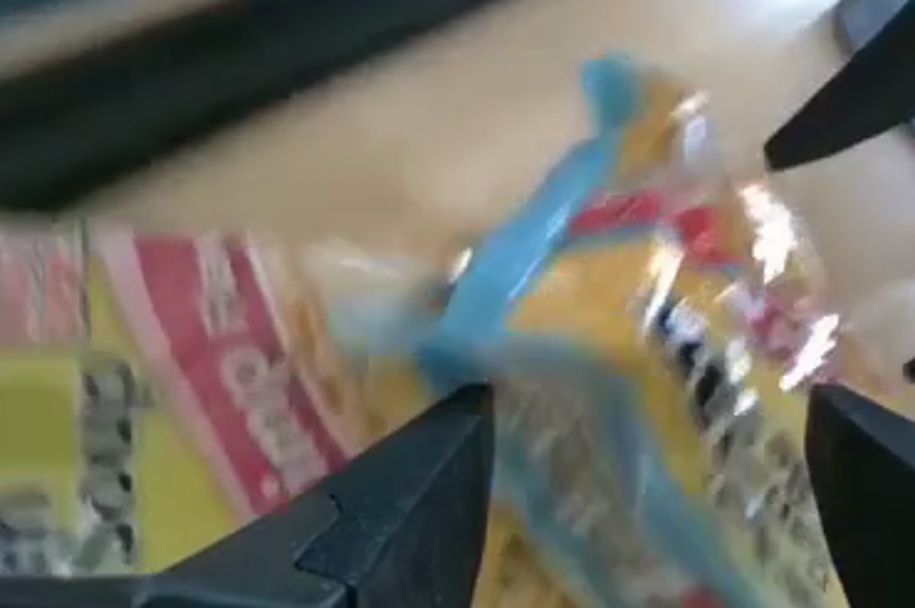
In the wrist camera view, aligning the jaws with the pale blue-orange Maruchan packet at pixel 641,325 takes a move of zero centimetres to the left and one centimetre up.
